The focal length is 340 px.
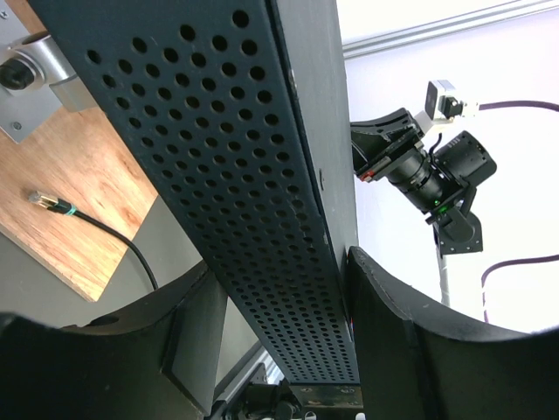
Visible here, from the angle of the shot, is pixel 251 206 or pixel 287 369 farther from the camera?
pixel 287 369

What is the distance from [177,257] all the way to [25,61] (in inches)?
13.22

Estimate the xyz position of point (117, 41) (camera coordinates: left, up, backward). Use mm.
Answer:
(31, 31, -62)

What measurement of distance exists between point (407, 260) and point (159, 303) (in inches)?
34.81

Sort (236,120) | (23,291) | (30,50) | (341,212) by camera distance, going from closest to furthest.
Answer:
(236,120)
(341,212)
(30,50)
(23,291)

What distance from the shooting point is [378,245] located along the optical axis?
0.906 m

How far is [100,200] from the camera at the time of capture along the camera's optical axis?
0.403 m

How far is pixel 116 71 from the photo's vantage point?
67 millimetres

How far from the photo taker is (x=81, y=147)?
385mm

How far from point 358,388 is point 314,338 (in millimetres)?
63

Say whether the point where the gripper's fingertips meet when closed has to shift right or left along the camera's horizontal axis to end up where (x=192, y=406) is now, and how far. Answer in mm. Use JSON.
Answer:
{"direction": "left", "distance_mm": 26}

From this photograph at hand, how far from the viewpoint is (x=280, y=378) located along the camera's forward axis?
869 mm

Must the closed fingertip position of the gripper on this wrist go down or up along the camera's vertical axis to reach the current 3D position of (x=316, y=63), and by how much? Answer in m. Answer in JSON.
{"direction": "up", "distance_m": 0.064}

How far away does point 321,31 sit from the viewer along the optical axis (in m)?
0.126

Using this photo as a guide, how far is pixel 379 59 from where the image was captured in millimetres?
880

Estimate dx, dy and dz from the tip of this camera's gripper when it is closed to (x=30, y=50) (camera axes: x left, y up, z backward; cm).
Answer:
(21.6, 15.4, -13.6)

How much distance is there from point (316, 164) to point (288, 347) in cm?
10.6

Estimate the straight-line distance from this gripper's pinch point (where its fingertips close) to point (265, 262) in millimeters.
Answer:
41

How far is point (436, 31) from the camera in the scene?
82.5 centimetres

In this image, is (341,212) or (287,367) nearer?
(341,212)

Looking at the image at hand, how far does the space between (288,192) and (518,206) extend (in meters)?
0.933

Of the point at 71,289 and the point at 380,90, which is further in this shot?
the point at 380,90

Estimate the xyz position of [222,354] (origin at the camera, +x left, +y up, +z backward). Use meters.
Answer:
(0.118, -0.275, -0.648)

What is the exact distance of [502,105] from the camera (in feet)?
2.641

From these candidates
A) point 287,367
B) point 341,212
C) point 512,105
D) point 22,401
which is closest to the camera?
point 22,401

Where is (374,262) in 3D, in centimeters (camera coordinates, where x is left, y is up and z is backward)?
(-3.2, -1.8, -12.2)

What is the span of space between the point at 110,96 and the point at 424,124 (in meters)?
0.449
